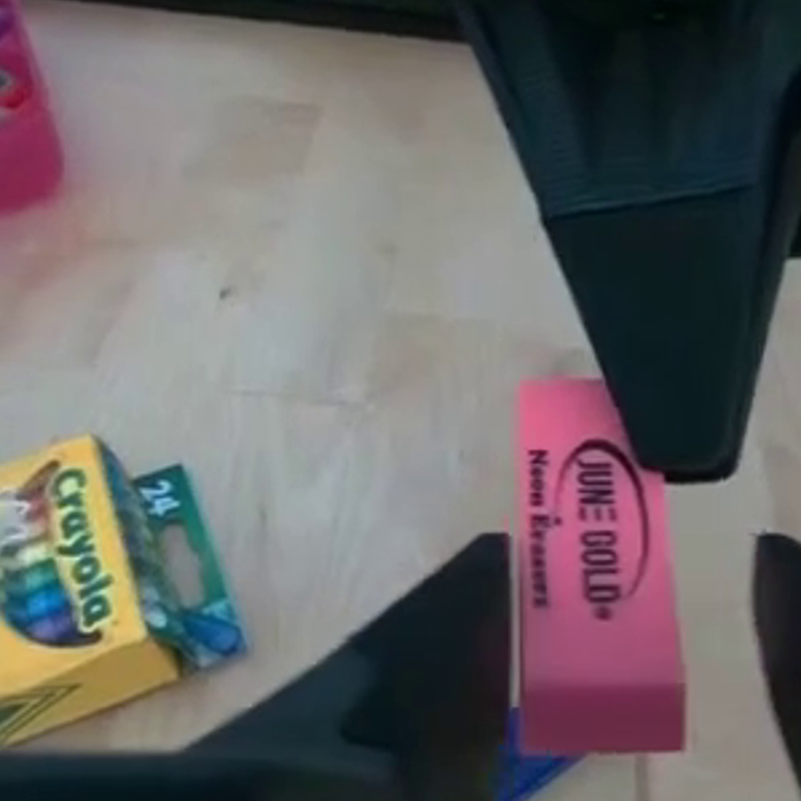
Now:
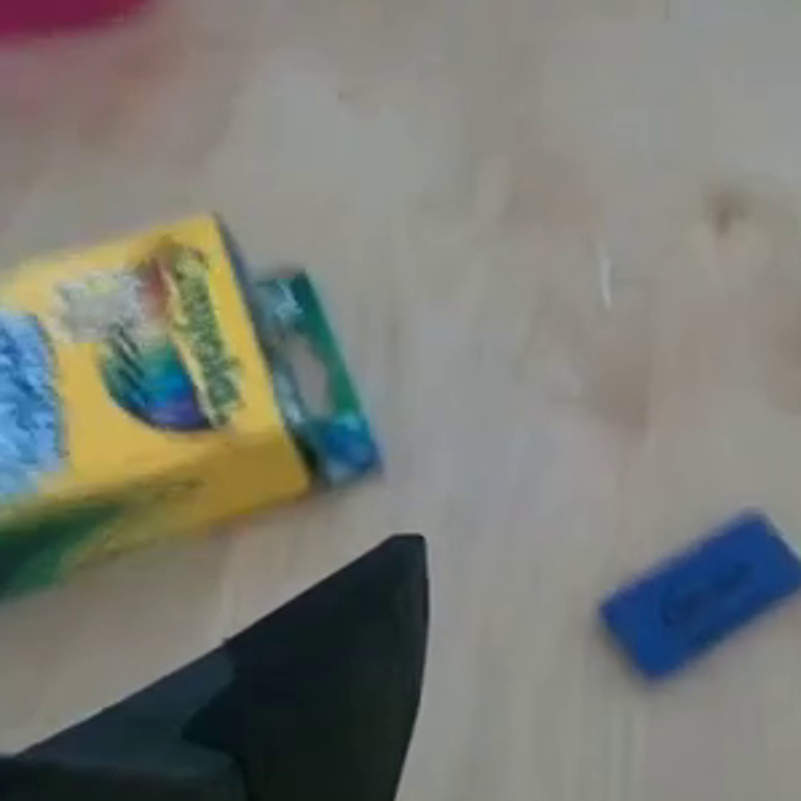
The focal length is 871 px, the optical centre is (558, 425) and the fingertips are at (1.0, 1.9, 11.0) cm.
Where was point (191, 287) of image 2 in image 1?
[71, 507]
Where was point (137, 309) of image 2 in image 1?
[22, 530]
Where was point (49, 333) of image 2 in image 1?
out of view
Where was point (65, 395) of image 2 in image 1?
out of view
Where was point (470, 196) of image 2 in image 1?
[335, 386]
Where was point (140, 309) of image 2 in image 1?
[25, 530]
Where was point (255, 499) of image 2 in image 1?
[129, 693]
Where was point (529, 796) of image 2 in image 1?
out of view
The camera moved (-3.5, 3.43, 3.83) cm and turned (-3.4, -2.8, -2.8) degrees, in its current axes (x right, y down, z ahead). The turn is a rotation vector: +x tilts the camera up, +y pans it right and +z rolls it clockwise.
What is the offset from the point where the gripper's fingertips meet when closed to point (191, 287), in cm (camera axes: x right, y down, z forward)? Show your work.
Match in image 1: (71, 507)
Lens distortion: small
With the camera's turn undone = (71, 507) rotated by (3.4, 2.8, 2.8) degrees = (125, 432)
Shift in y = 432 - 287 = 145 px
Pixels from centre = 432 - 425 = 7 px
Depth = (focal length × move down - pixels from centre × move ahead) / shift = (871 × 3.43 - 7 × 3.83) / 145 = (2987.53 - 26.81) / 145 = 2960.72 / 145 = 20.4 cm
Right of the camera = (x - centre x) × depth / focal length = (191 - 558) × 20.4 / 871 = -8.6 cm
Down from the camera = (y - centre y) × depth / focal length = (287 - 425) × 20.4 / 871 = -3.2 cm
From the fingertips = (right, down, depth) - fingertips = (-8.6, -3.2, 20.4) - (1.0, 1.9, 11.0) = (-9.6, -5.1, 9.4) cm
Is that point where the fingertips would close? no
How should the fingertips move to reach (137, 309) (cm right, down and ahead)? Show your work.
Match in image 1: (22, 530)
Lens distortion: small
With the camera's turn undone = (22, 530) rotated by (3.4, 2.8, 2.8) degrees = (78, 451)
Shift in y = 451 - 309 = 142 px
Pixels from centre = 451 - 425 = 26 px
Depth = (focal length × move down - pixels from centre × move ahead) / shift = (871 × 3.43 - 26 × 3.83) / 142 = (2987.53 - 99.58) / 142 = 2887.95 / 142 = 20.3 cm
Right of the camera = (x - centre x) × depth / focal length = (137 - 558) × 20.3 / 871 = -9.8 cm
Down from the camera = (y - centre y) × depth / focal length = (309 - 425) × 20.3 / 871 = -2.7 cm
From the fingertips = (right, down, depth) - fingertips = (-9.8, -2.7, 20.3) - (1.0, 1.9, 11.0) = (-10.8, -4.6, 9.3) cm
Is that point where the fingertips would close? no
